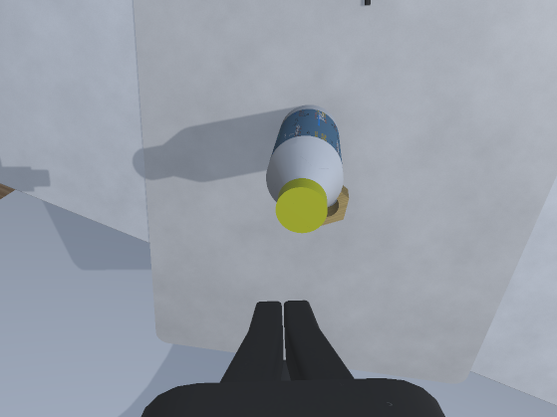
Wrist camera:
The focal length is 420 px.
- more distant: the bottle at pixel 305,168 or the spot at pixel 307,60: spot at pixel 307,60
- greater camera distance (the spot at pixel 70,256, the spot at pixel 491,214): spot at pixel 70,256
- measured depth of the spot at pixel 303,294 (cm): 45.5
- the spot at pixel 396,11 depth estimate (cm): 32.2
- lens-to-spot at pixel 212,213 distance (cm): 41.9
